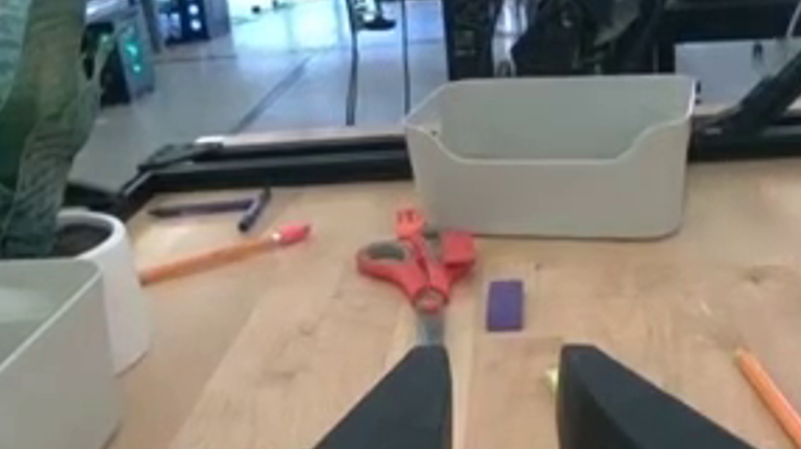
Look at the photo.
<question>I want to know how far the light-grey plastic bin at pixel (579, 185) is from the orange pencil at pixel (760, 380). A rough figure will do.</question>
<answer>190 mm</answer>
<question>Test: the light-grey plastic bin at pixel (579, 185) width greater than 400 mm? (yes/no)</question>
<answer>no</answer>
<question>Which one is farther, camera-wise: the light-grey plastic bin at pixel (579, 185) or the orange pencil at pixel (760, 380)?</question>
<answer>the light-grey plastic bin</answer>
